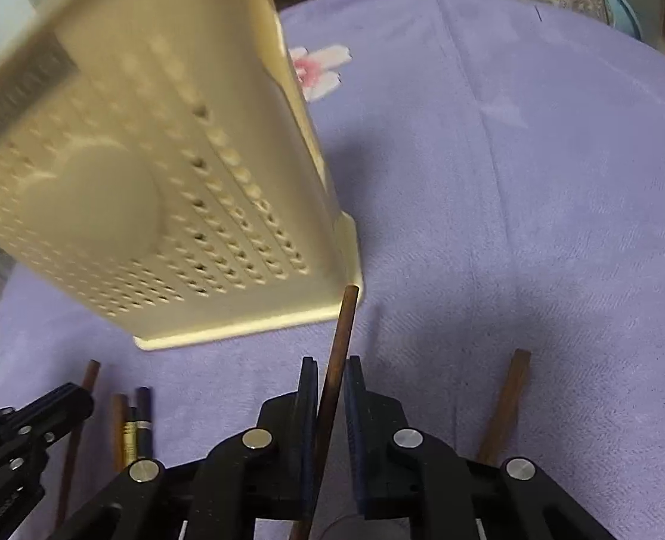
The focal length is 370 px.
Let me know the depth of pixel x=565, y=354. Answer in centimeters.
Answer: Roughly 12.2 centimetres from the viewpoint.
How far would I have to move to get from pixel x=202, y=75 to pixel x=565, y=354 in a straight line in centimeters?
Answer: About 15.3 centimetres apart.
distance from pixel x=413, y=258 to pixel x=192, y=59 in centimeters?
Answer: 13.0 centimetres
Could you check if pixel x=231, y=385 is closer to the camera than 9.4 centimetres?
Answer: nope
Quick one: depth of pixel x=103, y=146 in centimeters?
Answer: Roughly 7.7 centimetres.
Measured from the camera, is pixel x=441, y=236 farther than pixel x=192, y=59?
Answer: yep
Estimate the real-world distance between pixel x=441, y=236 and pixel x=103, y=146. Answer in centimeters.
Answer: Looks like 14.5 centimetres.
